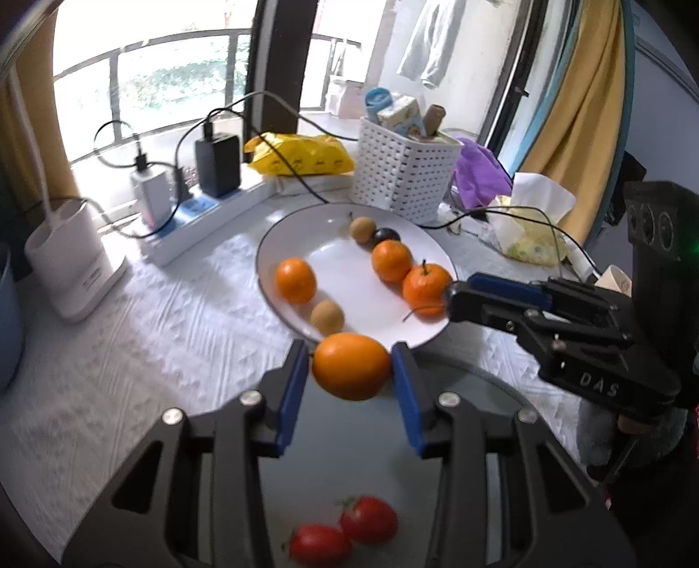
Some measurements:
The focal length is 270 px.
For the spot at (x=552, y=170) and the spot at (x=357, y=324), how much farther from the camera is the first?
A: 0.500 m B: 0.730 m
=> A
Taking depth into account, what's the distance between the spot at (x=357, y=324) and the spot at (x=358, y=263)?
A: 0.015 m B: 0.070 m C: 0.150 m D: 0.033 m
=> B
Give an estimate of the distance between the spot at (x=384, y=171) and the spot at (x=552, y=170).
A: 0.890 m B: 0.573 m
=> A
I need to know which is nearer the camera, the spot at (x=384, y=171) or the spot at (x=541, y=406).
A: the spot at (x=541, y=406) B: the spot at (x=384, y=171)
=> A
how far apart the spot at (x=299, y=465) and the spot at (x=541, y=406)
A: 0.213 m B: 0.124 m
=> A
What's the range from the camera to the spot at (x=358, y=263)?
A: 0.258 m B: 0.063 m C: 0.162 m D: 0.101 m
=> A
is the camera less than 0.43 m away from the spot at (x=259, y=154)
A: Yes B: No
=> A
